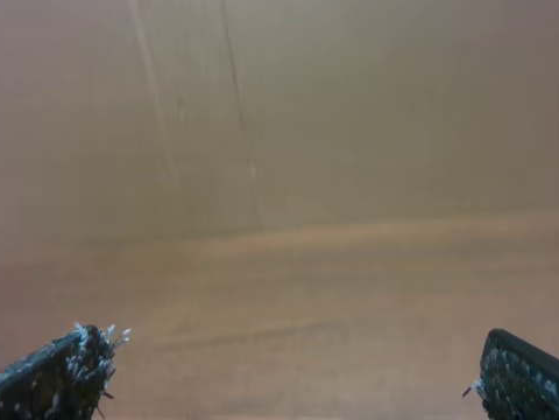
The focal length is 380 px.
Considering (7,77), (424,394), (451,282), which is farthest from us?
(7,77)

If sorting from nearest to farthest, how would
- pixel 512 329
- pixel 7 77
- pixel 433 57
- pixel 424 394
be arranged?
pixel 424 394
pixel 512 329
pixel 433 57
pixel 7 77

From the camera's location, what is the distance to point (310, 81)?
0.569 metres

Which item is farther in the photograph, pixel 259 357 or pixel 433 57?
pixel 433 57

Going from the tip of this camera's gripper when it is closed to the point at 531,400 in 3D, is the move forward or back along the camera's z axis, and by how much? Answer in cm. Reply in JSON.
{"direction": "back", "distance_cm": 2.2}

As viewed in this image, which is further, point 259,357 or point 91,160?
point 91,160

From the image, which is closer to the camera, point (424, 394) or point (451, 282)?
point (424, 394)

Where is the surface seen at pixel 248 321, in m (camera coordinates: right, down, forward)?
(-0.035, 0.129, 0.442)

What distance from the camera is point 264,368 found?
369 millimetres

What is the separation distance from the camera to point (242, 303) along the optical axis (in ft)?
1.565

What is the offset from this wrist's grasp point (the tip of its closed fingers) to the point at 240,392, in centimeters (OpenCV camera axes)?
(-4.0, 13.2, 25.2)

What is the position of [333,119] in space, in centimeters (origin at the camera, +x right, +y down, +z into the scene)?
(8.5, -14.0, 58.5)

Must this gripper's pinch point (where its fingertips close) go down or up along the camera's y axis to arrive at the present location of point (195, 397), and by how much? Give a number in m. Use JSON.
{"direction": "down", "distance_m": 0.137}

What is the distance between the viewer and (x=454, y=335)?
36.1 cm

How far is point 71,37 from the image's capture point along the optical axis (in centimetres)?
60.9

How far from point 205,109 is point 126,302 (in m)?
0.315

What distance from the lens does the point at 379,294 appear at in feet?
1.462

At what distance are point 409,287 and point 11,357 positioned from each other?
1.566 feet

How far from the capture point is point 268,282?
1.674 ft

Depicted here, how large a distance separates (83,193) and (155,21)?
33.6cm

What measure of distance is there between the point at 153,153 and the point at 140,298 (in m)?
0.254

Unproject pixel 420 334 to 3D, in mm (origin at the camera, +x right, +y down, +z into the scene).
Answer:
(142, 125, 371)

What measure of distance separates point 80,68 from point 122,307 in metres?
0.392

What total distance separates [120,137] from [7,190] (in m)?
0.272

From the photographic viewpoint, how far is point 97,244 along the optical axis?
74.8 centimetres

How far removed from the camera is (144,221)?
2.337 feet

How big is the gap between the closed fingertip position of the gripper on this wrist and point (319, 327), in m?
0.331
